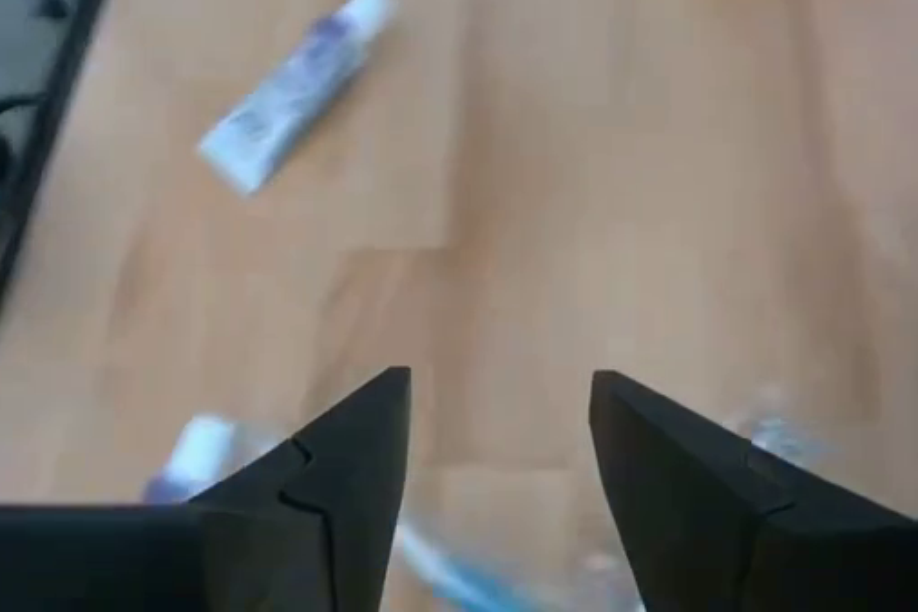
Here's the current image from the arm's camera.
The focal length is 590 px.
Q1. Tell me the horizontal and vertical moves to align the end effector with the white cap located at <366, 13>.
A1. Move 5 cm to the left and 8 cm up to align with the white cap located at <366, 13>.

Q2. Moving forward 40 cm along where it's aimed, does the hand stay short of the white cap located at <366, 13>? Reply YES or NO.
A2. NO

